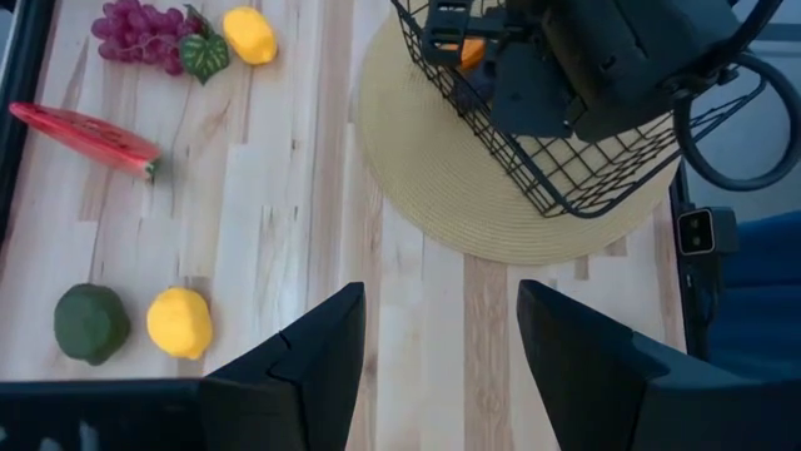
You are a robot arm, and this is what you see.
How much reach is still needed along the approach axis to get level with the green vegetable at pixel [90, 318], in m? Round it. about 0.23 metres
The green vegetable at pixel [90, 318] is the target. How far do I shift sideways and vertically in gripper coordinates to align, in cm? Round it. left 30 centimetres, down 15 centimetres
